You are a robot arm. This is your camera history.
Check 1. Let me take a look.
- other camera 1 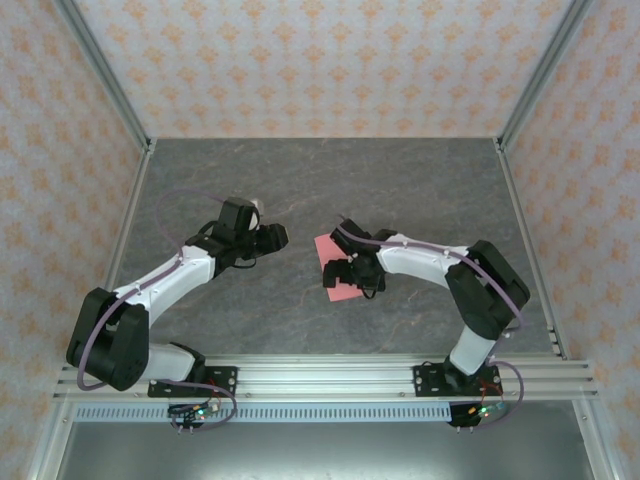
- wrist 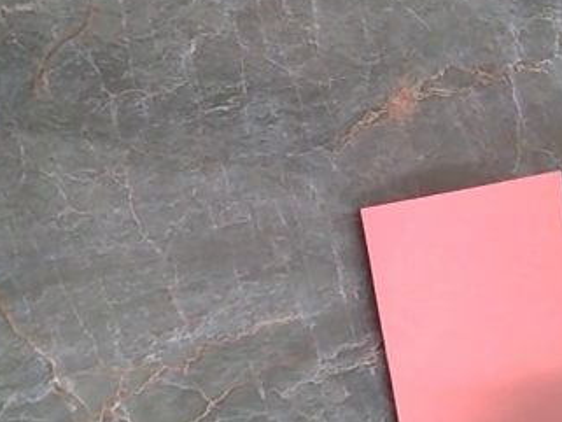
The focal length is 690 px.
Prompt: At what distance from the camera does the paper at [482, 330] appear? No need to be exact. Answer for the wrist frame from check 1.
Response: Around 26 centimetres.

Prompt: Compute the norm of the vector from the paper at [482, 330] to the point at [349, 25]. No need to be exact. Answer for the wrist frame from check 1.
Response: Around 12 centimetres.

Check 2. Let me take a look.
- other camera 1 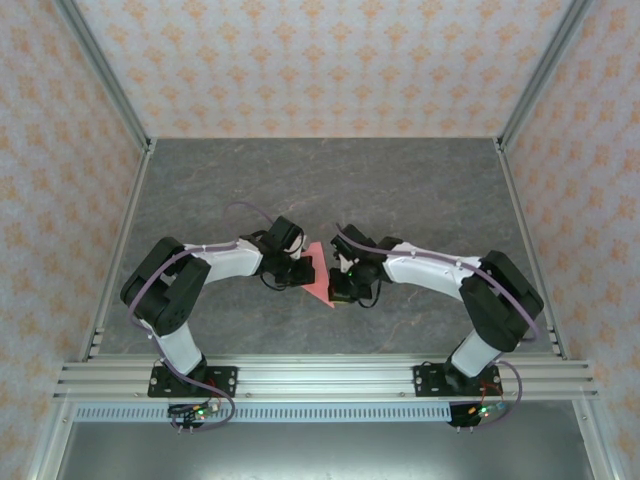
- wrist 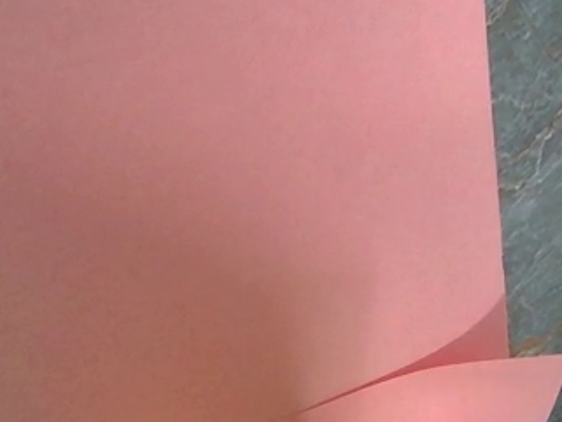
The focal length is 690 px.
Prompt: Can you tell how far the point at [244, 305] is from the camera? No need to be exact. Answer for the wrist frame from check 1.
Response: Around 21 centimetres.

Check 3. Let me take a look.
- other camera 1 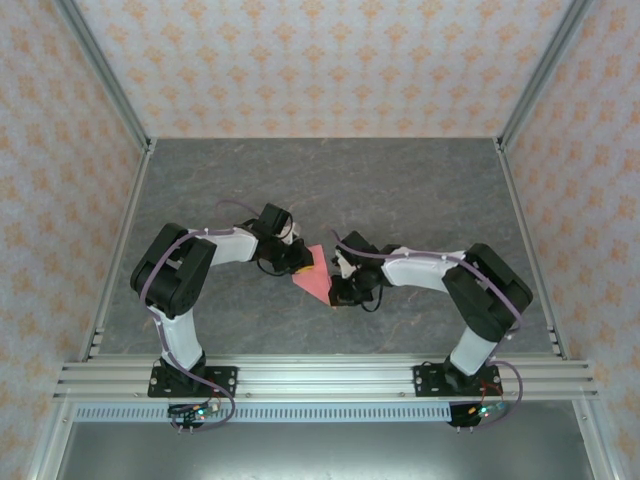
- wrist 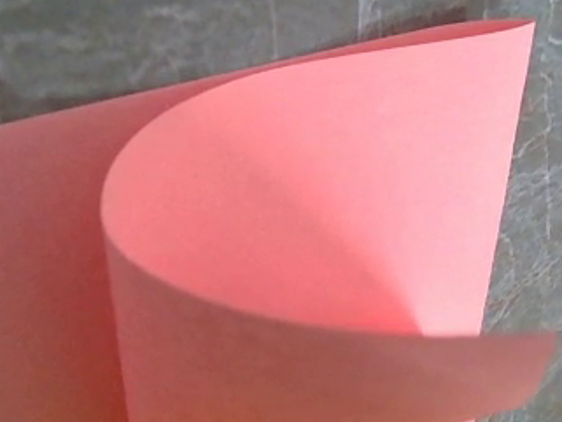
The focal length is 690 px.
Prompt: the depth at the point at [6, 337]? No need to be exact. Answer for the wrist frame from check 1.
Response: Around 17 centimetres.

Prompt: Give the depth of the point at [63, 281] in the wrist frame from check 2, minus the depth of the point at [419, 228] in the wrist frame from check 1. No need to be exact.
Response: -17 centimetres.

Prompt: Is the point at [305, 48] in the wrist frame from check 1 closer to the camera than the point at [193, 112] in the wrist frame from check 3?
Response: No.

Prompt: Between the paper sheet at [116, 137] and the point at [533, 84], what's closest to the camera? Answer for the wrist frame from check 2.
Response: The paper sheet at [116, 137].

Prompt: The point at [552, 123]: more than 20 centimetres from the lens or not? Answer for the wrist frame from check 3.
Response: No.

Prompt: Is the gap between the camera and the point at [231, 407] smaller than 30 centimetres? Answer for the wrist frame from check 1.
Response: Yes.

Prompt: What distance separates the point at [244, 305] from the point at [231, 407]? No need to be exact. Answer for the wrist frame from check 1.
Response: Around 3 centimetres.

